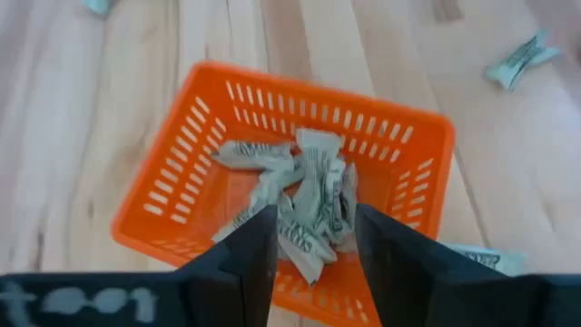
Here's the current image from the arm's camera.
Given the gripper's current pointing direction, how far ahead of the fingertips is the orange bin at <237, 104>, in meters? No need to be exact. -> 0.10 m
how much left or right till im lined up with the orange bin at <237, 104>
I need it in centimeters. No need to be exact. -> Left 5 cm
